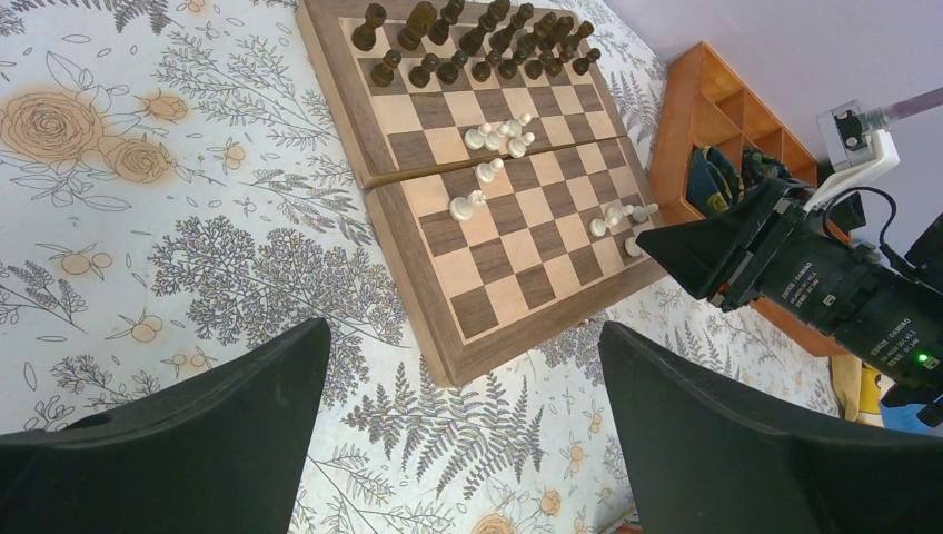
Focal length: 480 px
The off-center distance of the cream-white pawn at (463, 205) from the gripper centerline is 0.6 centimetres to the left.
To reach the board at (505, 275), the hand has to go right.
